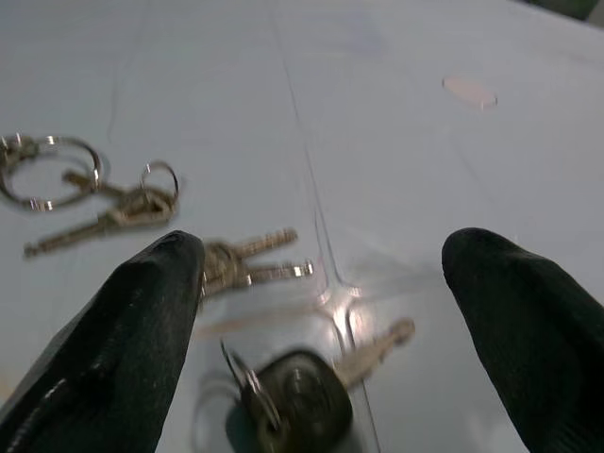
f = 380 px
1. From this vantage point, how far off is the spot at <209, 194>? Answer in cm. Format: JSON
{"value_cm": 17.7}
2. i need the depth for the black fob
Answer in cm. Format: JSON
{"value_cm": 12.2}
